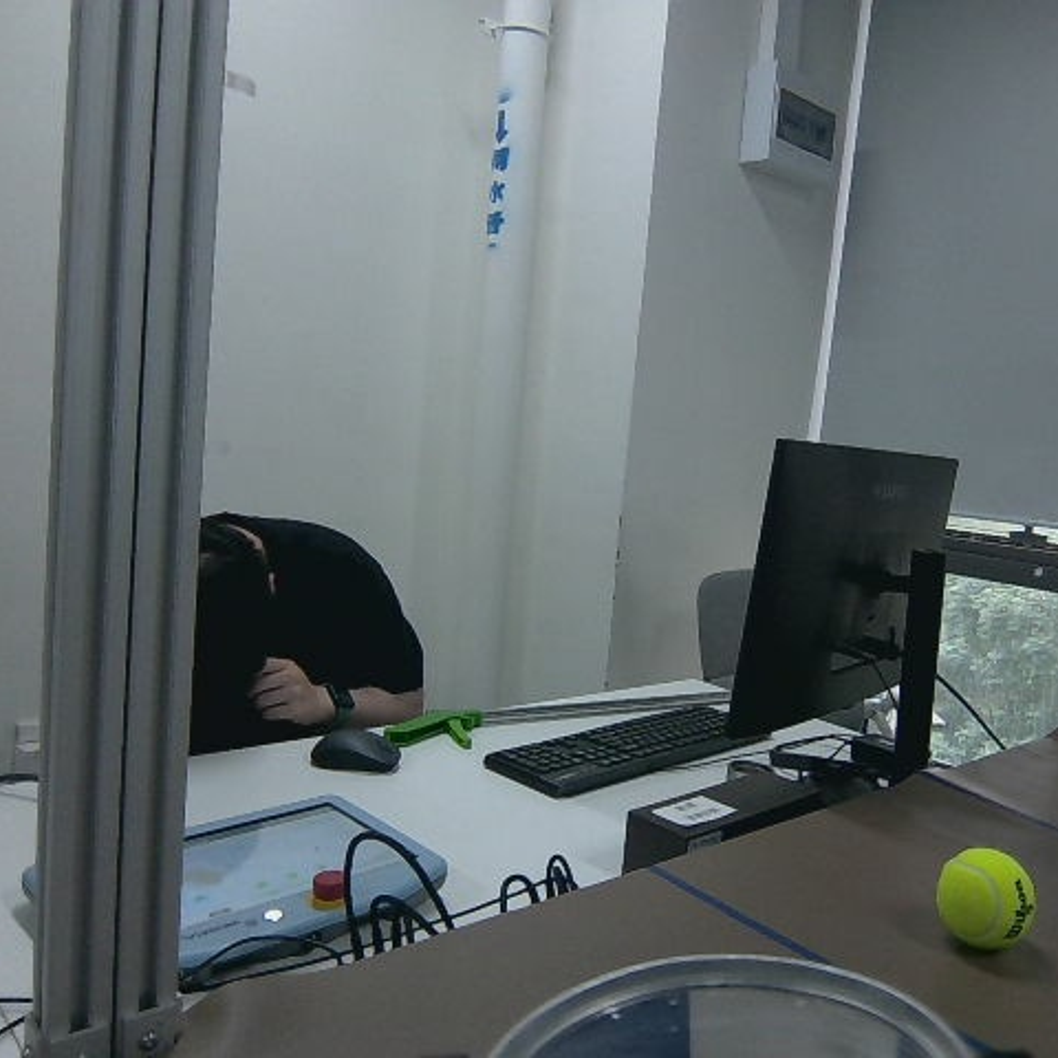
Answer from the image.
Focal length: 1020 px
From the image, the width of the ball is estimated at 2.6 inches.
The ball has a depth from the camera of 27.8 inches.
